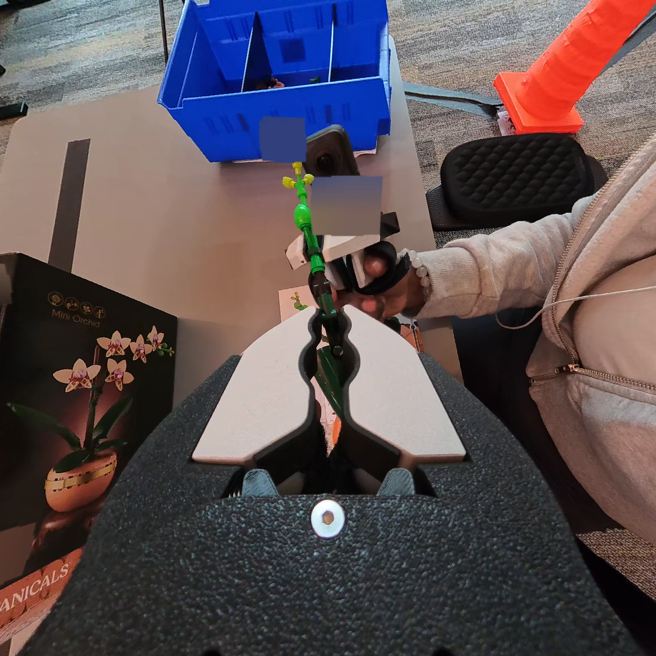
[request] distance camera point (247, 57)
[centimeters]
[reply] Around 38.9 centimeters.
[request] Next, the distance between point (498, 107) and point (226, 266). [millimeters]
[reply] Around 1481 millimeters.
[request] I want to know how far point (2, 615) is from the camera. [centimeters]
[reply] Around 18.4 centimeters.
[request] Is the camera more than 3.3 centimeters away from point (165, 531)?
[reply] Yep.
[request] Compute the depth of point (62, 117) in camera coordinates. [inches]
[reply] Around 21.3 inches.
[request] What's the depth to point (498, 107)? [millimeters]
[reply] Around 1202 millimeters.
